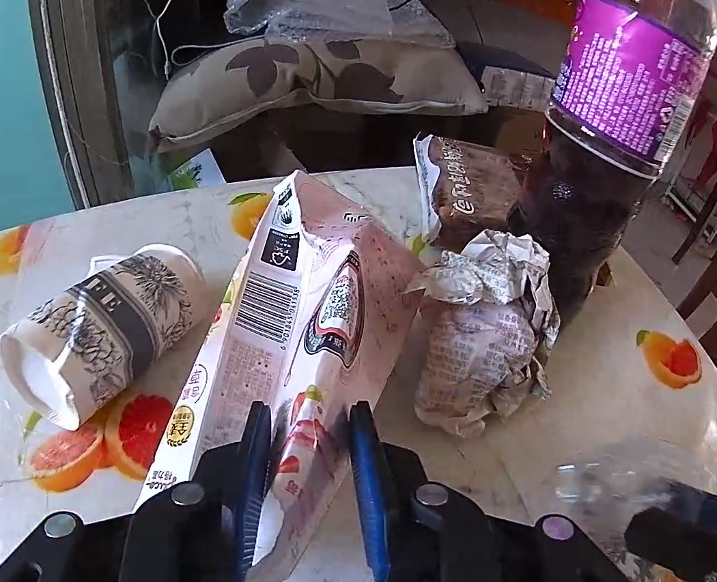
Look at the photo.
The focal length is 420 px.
Report the depth value at the crumpled paper wrapper at [487, 338]. Tell me briefly.
Answer:
Roughly 15.5 cm from the viewpoint.
Please report the distance between the lens and the round table at [617, 400]. Answer in a sentence.
Answer:
I'd estimate 20.4 cm.
The brown snack packet at [467, 188] vs the surface at [61, 306], which is nearer the lens? Answer in a sentence.
Answer:
The surface at [61, 306] is in front.
Camera-to-crushed paper coffee cup at [105, 325] range? Answer in a sentence.
Answer:
It's roughly 13.9 cm from the lens.
Which is further into the scene, the surface at [223, 346] or the surface at [614, 456]? Answer in a sentence.
Answer:
The farther one is the surface at [614, 456].
